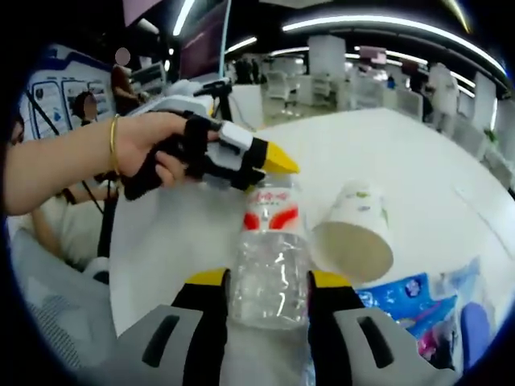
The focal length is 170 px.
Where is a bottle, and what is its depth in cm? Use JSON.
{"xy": [269, 285], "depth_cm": 9.5}
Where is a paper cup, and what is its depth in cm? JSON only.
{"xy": [352, 235], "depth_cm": 10.1}
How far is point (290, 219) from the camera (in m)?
0.12
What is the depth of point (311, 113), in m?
2.71
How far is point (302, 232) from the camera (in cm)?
12.1
